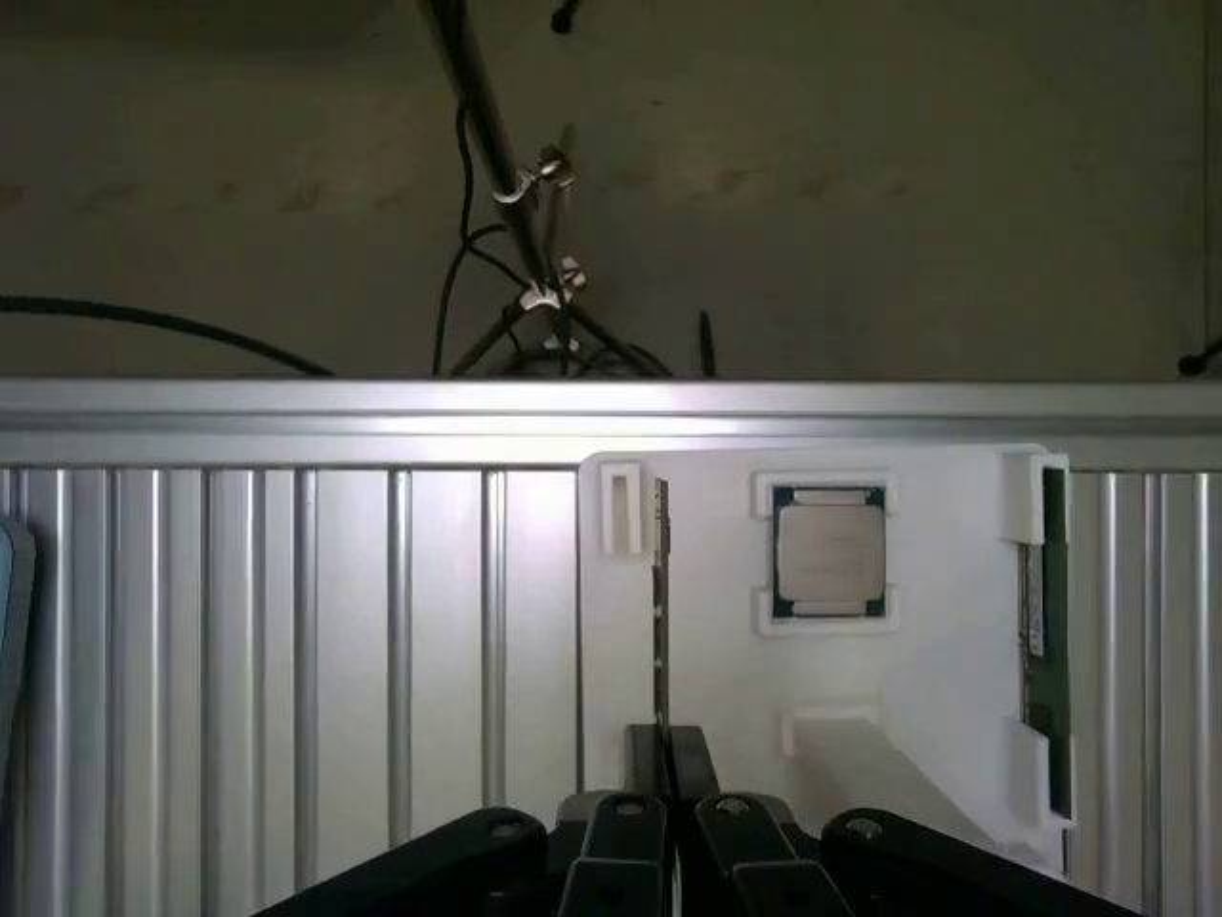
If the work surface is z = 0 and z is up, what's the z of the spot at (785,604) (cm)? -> ~1.8 cm
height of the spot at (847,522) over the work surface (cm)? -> ~2.1 cm
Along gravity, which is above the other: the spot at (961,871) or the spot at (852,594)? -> The spot at (961,871)
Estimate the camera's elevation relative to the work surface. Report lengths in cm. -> ~31.6 cm
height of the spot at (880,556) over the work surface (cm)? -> ~2.1 cm
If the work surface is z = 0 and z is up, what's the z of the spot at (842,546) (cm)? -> ~2.1 cm
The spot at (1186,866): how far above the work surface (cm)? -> ~0.0 cm
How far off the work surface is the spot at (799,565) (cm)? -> ~2.0 cm
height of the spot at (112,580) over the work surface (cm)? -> ~0.0 cm
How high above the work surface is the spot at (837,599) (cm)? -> ~2.0 cm
